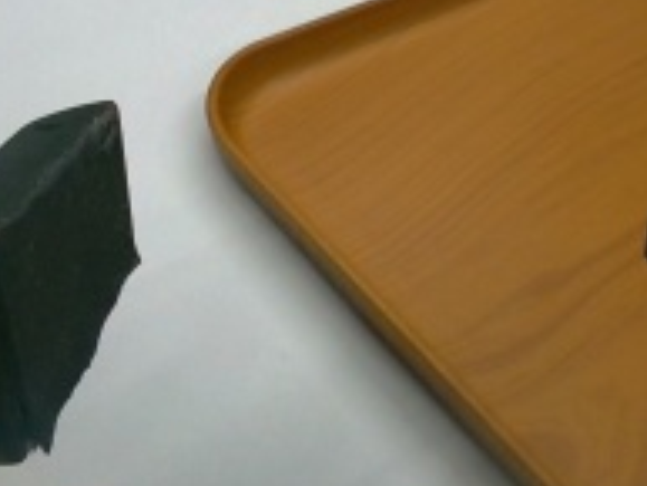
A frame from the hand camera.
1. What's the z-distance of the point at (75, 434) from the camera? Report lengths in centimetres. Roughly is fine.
It's 15cm away.
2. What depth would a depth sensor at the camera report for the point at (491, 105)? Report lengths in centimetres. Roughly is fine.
About 22cm from the camera.
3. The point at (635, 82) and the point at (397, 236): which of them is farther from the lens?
The farther one is the point at (635, 82).
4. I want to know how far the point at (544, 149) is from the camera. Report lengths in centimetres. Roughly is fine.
21cm or so.
